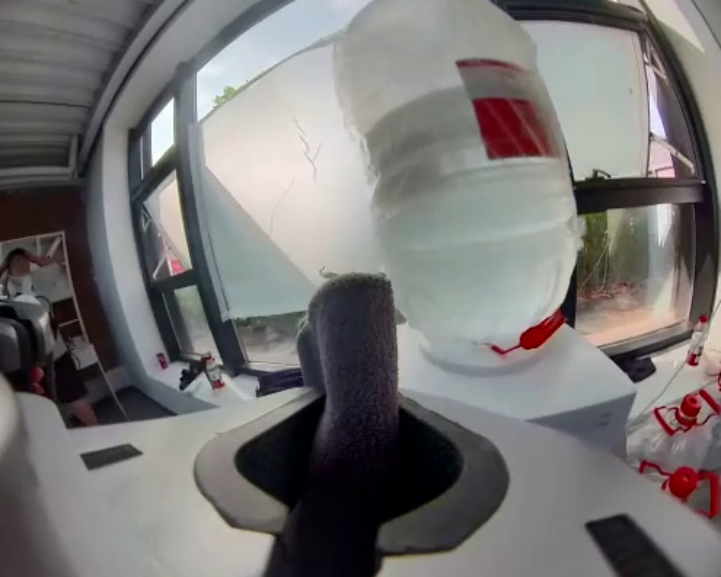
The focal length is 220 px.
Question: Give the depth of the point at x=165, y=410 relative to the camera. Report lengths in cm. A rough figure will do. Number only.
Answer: 141

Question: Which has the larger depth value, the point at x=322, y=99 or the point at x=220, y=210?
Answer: point at x=220, y=210

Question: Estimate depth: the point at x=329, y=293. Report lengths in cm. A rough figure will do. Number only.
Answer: 8

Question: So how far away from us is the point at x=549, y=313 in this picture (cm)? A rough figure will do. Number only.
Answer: 19

